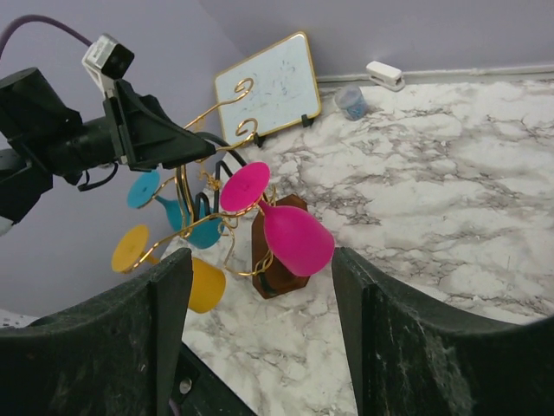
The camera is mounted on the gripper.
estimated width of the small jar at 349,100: 5.4 centimeters
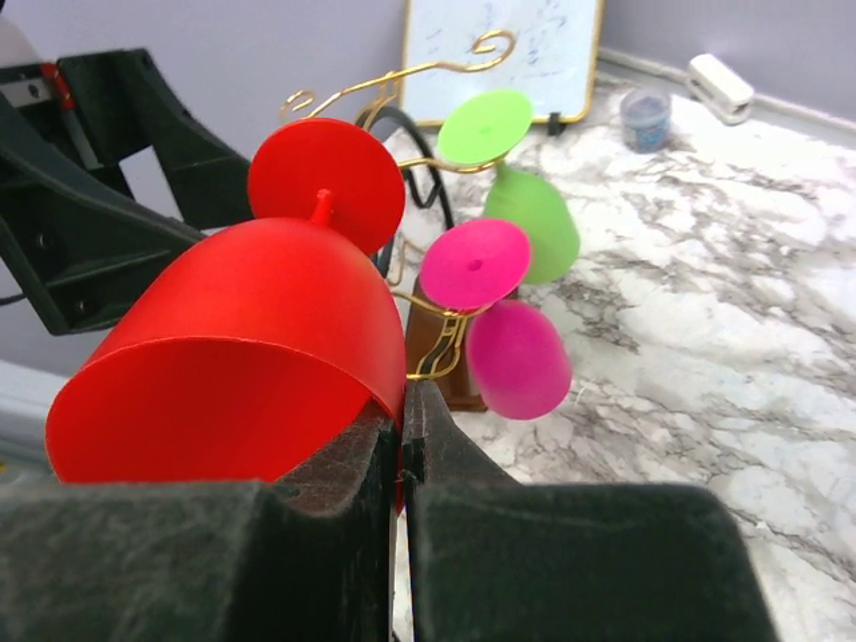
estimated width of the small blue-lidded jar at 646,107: 5.6 centimeters
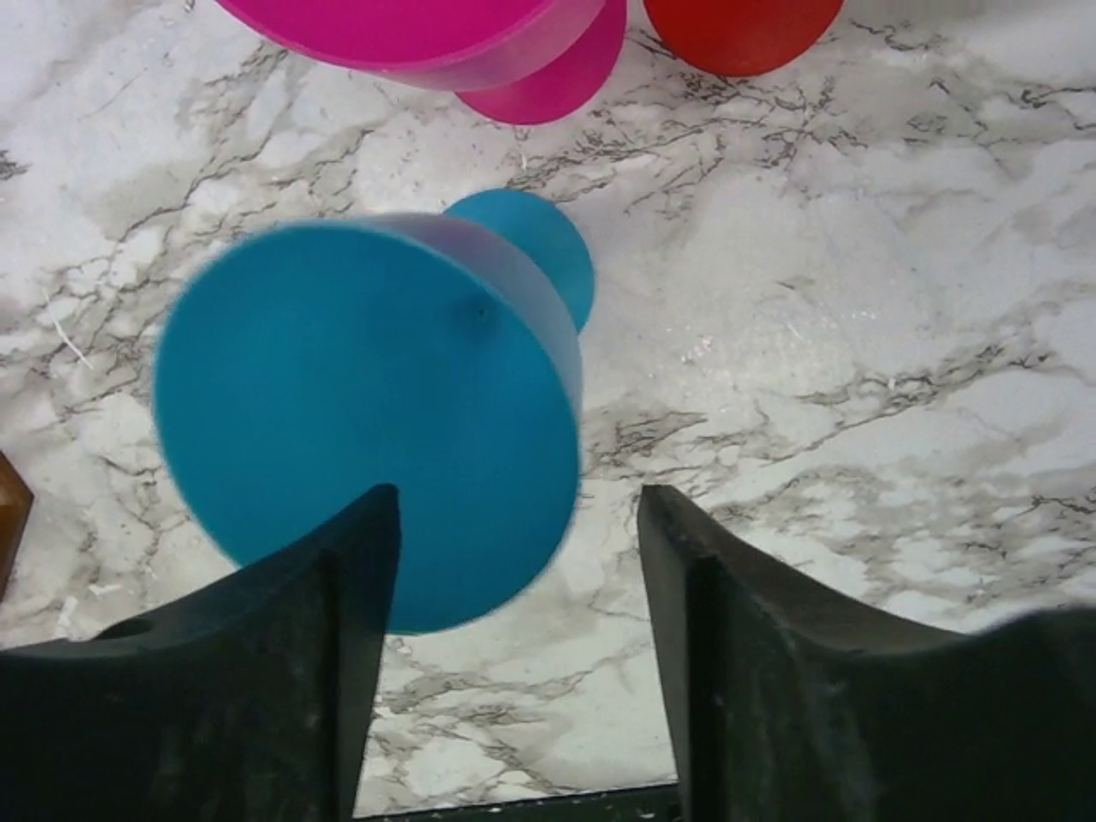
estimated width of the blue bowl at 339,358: 8.1 centimeters
